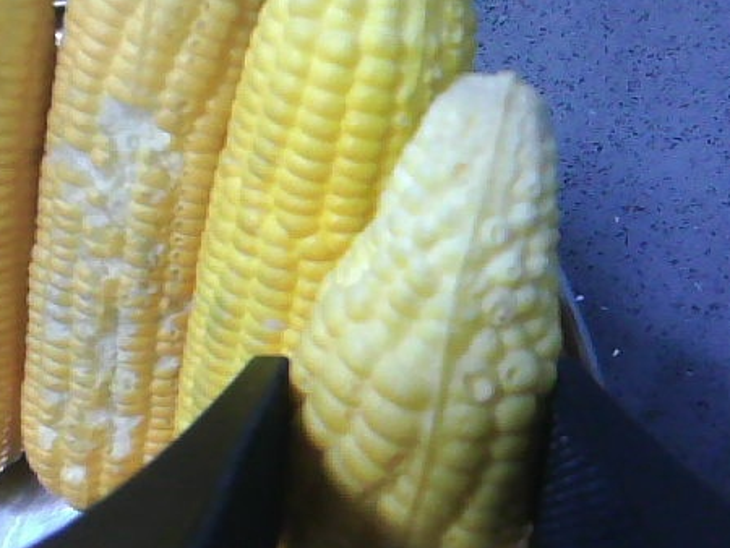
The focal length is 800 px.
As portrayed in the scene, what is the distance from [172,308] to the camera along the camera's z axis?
0.592 ft

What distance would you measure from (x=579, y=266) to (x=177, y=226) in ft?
0.567

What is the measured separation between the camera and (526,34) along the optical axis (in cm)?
34.4

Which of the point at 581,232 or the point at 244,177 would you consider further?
the point at 581,232

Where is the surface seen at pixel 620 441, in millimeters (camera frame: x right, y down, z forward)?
(29, 19, 92)

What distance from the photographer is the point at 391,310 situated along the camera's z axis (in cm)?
10.4

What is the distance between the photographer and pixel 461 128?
0.101 m

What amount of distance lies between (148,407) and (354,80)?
0.341 ft

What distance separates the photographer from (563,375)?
110 millimetres

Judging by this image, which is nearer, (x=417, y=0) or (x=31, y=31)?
(x=417, y=0)

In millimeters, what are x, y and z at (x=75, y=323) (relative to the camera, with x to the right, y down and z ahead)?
(-63, 11, 183)

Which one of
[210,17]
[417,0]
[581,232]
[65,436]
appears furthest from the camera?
[581,232]

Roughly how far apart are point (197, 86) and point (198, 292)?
1.59 inches

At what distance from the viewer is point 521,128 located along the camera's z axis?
0.332 feet

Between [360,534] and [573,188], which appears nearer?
[360,534]

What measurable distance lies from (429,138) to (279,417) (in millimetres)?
41

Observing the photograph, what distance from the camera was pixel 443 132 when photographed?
0.103m

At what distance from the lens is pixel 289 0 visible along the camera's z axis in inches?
4.96

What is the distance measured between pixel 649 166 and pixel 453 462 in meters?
0.234

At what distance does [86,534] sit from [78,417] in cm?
12.6

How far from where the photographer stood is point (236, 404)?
102 millimetres

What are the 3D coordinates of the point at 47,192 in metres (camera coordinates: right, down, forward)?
(-0.067, -0.018, 0.177)

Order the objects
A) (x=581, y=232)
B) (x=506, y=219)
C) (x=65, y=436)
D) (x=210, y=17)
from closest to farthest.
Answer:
1. (x=506, y=219)
2. (x=210, y=17)
3. (x=65, y=436)
4. (x=581, y=232)
